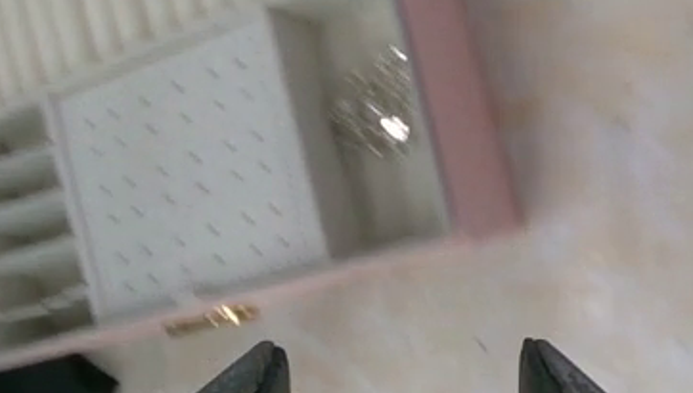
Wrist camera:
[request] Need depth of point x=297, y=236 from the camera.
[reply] 30.5 cm
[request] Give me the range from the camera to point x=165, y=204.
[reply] 33.1 cm
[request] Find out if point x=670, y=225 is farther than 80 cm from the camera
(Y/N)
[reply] N
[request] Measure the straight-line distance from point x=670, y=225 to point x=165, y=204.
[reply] 20.0 cm
